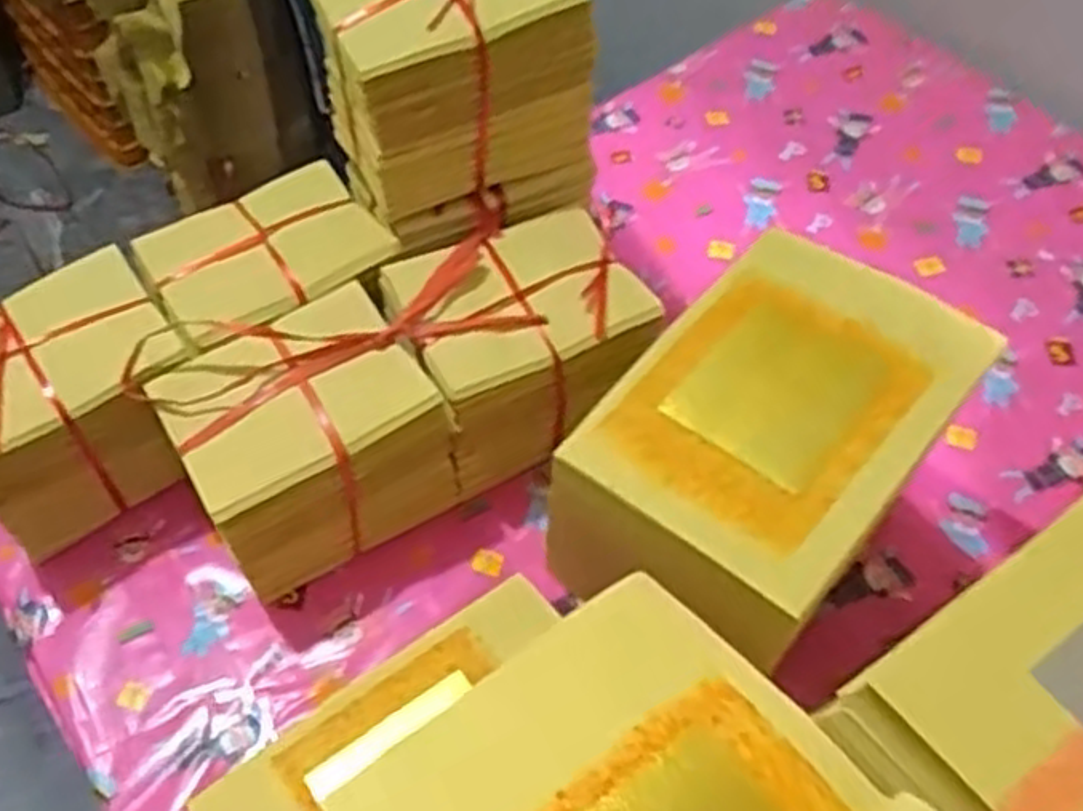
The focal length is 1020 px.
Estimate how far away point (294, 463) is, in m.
0.652
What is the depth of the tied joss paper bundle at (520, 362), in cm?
75.3
